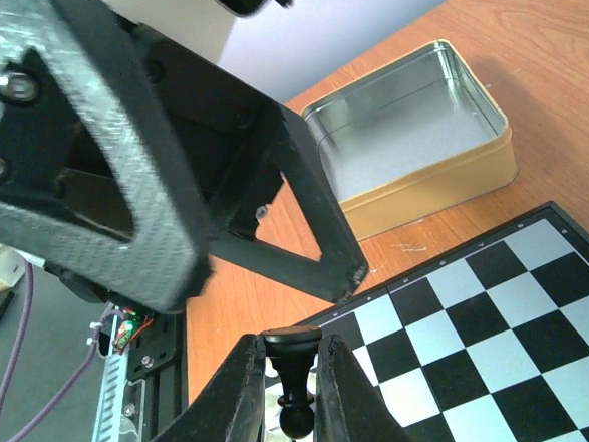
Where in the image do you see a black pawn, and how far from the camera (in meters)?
(291, 379), 0.089 meters

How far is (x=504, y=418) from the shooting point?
0.233m

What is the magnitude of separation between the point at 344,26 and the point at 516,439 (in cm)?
60.2

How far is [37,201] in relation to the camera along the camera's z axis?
93 mm

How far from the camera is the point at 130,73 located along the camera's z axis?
0.081 metres

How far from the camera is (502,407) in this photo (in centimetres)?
23.6

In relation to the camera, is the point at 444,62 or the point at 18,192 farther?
the point at 444,62

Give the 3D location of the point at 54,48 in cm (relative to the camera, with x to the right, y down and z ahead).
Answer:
(-4.8, -3.4, 7.7)

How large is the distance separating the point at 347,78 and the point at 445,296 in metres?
0.395

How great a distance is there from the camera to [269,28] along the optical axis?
61.5 centimetres

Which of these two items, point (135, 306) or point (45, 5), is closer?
point (45, 5)

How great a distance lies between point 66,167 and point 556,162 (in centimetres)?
36.4

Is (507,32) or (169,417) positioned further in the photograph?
(507,32)

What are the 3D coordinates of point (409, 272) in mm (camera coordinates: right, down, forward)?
(94, 42, 323)

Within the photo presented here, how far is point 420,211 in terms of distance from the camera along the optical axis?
14.18 inches

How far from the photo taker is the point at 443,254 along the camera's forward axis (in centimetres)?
31.7

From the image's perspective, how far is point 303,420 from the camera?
0.293 feet

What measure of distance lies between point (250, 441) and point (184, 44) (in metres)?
0.119
